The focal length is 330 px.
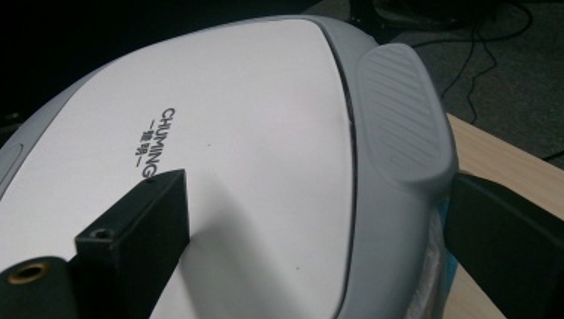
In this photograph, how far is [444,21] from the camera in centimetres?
149.2

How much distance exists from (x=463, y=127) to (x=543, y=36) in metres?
1.357

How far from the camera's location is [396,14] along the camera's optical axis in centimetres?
158.4

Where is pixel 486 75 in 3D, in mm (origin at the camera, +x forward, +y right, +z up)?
(1297, 817, 334)

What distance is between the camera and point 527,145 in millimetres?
1083

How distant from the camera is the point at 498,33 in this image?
142.1 centimetres

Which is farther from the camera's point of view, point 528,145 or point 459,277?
point 528,145

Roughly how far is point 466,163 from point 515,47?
52.16 inches

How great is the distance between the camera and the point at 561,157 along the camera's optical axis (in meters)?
1.030

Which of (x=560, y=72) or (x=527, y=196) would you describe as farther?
(x=560, y=72)

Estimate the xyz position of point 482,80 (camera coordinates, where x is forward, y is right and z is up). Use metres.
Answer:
(1.290, 0.794, 0.314)

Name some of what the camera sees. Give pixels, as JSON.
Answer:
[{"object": "grey-rimmed white lid", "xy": [253, 134]}]

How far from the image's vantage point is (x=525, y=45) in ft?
4.385

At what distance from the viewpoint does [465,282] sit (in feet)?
0.980

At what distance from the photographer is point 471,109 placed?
122.5 cm

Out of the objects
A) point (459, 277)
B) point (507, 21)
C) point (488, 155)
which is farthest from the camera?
point (507, 21)

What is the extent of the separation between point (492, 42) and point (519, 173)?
1340mm

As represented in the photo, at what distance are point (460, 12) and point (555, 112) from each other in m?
0.596
